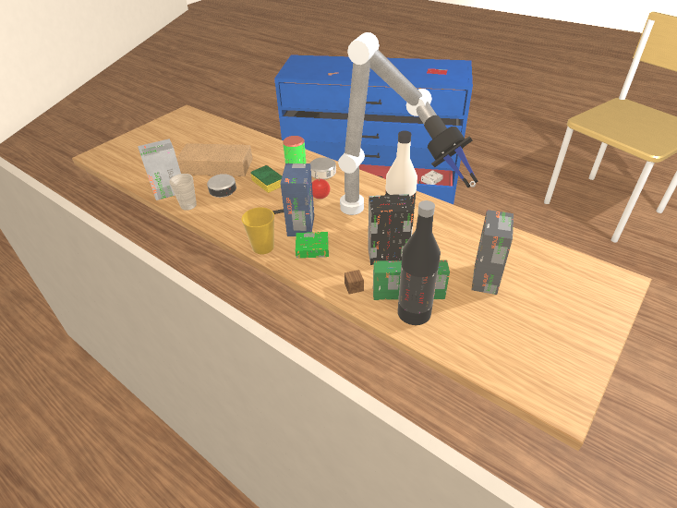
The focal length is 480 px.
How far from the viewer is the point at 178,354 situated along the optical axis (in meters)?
1.053

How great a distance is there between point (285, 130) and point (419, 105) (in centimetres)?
109.3

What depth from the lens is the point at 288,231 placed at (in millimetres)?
1301

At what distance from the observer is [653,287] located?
2064mm

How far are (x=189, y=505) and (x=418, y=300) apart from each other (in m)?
1.005

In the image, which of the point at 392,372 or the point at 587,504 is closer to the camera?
the point at 587,504

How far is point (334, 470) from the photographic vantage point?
2.738ft

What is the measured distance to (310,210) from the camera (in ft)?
4.234

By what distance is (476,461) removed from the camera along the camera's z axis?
1528mm

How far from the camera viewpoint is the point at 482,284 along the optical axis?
1124mm

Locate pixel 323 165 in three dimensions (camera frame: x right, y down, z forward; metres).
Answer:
(-0.047, -0.279, 1.515)

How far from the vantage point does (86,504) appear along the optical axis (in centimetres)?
145.5

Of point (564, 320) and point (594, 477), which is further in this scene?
point (594, 477)

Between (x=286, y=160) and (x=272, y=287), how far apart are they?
2.580ft

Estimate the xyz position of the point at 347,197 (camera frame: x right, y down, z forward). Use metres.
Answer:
(0.026, -0.161, 1.354)

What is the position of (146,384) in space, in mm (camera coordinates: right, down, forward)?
(-599, 407, 1485)

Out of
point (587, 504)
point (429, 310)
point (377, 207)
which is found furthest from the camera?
point (587, 504)

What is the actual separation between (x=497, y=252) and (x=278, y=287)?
1.244 meters

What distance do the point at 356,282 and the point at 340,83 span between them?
1.285m

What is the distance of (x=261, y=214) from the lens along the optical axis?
4.123 ft

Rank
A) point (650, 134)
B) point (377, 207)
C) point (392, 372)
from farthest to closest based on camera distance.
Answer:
point (650, 134), point (392, 372), point (377, 207)

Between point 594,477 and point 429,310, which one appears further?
point 594,477

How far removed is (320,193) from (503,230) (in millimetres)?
562
